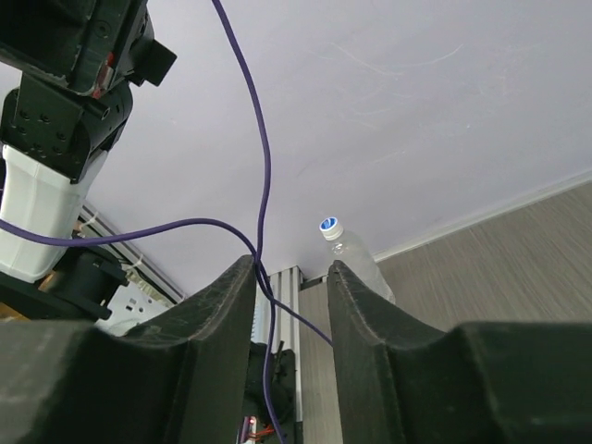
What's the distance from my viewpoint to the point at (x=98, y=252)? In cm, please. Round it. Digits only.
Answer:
44
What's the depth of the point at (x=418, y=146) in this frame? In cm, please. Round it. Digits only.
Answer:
65
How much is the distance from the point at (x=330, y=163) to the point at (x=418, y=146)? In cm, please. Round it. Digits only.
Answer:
16
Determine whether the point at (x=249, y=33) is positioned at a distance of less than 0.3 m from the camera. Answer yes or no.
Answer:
no
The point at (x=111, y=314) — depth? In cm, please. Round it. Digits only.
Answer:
42
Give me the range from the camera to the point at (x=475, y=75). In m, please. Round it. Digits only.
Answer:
0.58
